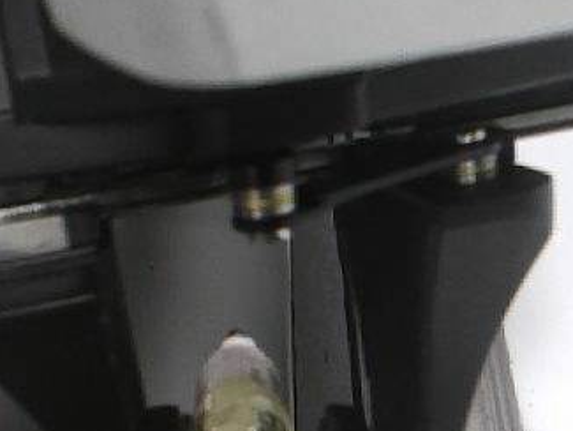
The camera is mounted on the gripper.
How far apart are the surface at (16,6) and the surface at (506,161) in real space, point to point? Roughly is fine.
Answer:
They're about 0.08 m apart.
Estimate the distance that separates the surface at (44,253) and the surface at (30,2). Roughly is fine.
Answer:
0.04 m
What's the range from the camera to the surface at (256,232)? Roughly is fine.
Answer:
Approximately 0.12 m.
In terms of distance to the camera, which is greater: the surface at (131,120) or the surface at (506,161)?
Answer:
That's the surface at (506,161).
